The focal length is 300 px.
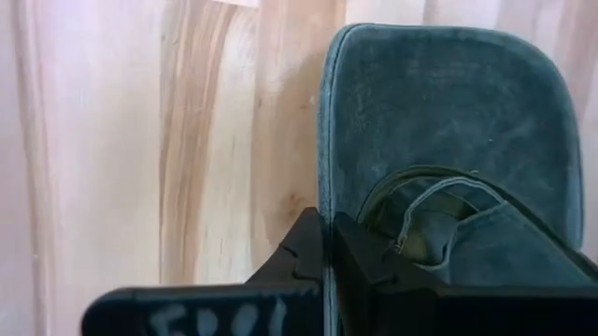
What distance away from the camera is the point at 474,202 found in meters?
0.169

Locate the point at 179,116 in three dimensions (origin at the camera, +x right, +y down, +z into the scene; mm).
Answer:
(-69, -31, 172)

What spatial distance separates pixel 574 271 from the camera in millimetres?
153

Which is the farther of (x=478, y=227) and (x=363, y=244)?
(x=478, y=227)

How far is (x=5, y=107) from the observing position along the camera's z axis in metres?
0.149

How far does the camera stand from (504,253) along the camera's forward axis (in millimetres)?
162

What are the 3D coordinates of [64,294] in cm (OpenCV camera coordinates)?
(-13.4, 7.0, 16.9)

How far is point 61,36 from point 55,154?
60 millimetres

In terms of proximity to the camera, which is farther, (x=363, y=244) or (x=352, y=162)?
(x=352, y=162)

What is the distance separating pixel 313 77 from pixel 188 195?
102 millimetres

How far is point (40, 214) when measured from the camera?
159 mm

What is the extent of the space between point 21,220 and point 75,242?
2.7 cm

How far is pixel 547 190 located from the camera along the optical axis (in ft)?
0.565

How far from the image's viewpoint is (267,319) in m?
0.037

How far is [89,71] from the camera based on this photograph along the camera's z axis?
0.513 feet

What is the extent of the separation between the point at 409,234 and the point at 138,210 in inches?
6.06

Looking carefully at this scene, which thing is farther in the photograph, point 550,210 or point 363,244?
point 550,210

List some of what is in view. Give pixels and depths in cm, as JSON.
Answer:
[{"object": "cap", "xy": [439, 121], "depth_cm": 17.3}]
